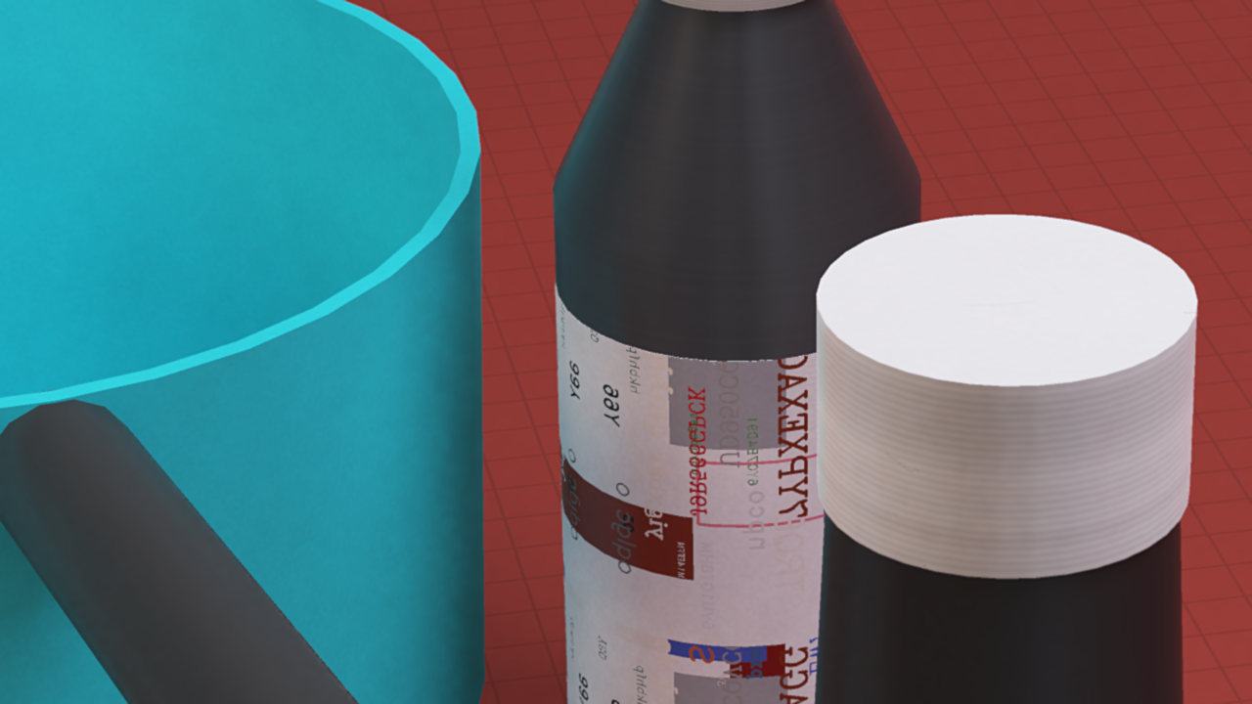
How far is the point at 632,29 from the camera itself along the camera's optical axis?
2.184ft

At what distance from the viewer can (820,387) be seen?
37.2cm

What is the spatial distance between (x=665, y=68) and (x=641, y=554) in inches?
2.91

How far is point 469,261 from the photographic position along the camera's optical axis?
28.00 inches

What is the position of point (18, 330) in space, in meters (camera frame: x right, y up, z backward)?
(-0.107, 0.004, -0.824)

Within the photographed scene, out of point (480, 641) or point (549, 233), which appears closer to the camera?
point (480, 641)

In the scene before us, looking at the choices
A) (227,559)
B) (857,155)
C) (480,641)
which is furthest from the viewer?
(480,641)

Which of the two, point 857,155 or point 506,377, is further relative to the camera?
point 506,377

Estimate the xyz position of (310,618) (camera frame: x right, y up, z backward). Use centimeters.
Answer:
(-4.7, -3.9, -69.1)

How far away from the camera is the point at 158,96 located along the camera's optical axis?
0.80 metres

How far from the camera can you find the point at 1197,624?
30.47 inches

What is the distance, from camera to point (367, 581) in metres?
0.70

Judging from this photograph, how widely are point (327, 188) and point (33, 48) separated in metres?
0.06

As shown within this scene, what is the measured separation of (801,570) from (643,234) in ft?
0.19

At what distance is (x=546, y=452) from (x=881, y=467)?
0.47m

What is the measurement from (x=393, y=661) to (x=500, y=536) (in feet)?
0.31

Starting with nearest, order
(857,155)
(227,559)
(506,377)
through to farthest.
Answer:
(227,559), (857,155), (506,377)

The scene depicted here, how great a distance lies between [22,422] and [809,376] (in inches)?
4.39

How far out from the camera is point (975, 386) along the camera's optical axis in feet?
1.17

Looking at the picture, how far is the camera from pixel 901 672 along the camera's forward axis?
37.3 cm

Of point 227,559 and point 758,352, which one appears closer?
point 227,559

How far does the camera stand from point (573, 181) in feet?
2.20

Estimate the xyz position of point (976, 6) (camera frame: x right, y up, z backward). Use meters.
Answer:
(0.075, 0.074, -1.004)
